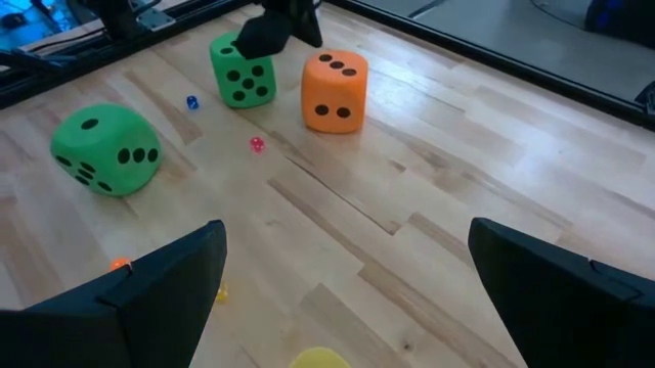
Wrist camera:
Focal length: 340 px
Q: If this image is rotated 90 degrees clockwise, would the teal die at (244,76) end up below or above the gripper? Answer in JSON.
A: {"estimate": "above"}
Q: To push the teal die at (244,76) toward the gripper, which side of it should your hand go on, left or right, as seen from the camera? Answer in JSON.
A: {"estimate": "left"}
